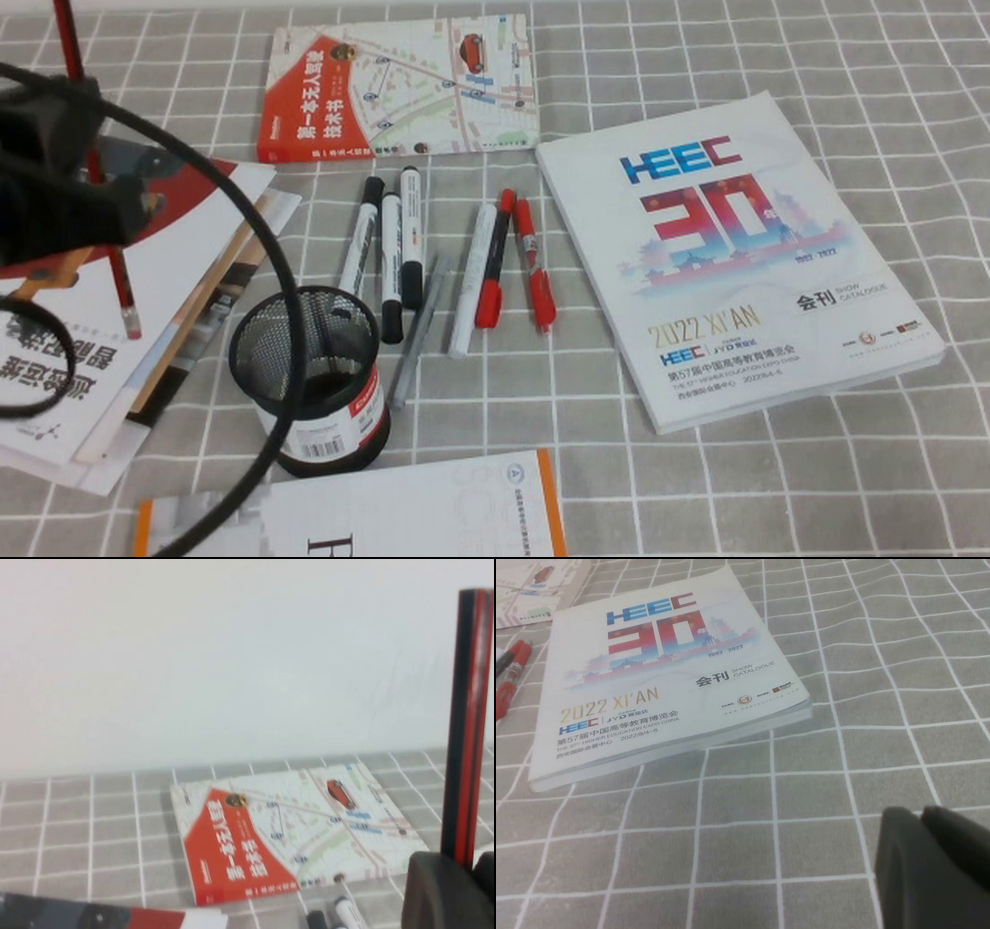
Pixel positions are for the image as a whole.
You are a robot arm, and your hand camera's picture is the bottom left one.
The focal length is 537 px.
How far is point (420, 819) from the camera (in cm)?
61.9
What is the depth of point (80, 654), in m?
0.576
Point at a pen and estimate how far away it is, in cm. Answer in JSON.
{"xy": [467, 729], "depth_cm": 10.4}
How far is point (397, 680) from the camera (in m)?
0.679
